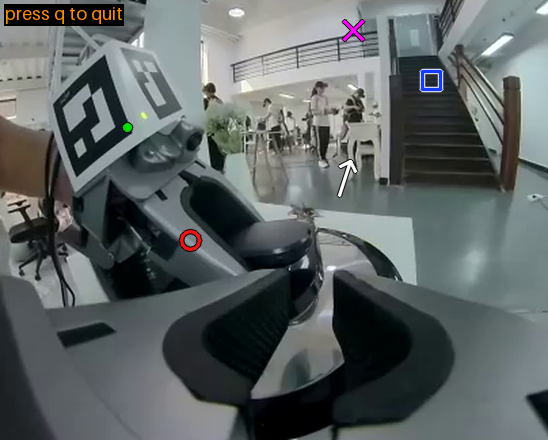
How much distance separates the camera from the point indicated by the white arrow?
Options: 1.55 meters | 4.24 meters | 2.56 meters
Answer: 2.56 meters
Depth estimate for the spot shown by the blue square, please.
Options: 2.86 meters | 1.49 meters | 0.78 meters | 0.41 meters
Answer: 2.86 meters
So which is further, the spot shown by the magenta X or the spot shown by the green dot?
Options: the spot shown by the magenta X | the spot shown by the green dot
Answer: the spot shown by the magenta X
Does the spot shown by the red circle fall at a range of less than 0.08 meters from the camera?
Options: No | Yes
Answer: No
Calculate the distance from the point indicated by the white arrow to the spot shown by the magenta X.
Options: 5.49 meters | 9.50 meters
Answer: 5.49 meters
